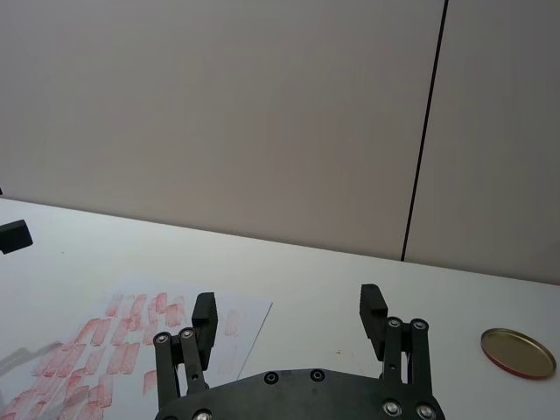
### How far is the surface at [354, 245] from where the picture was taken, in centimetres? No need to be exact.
It's roughly 53 cm from the lens.

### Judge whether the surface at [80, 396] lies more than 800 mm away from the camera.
No

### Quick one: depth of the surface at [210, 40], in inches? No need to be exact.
Depth: 19 in.

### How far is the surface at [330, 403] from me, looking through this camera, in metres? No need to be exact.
It's roughly 0.09 m from the lens.

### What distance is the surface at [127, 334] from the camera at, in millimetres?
About 379 mm from the camera.

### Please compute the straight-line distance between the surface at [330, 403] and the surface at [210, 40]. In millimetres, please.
Straight line: 491 mm.

